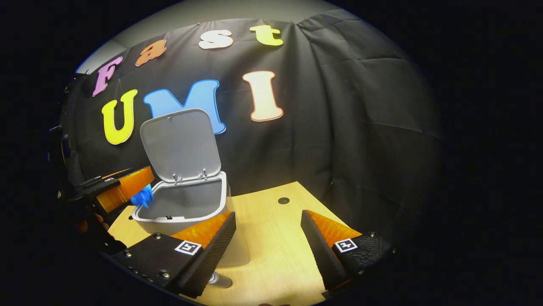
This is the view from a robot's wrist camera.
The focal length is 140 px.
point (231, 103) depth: 558 millimetres
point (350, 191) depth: 699 millimetres
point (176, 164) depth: 303 millimetres
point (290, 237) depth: 386 millimetres
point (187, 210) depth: 352 millimetres
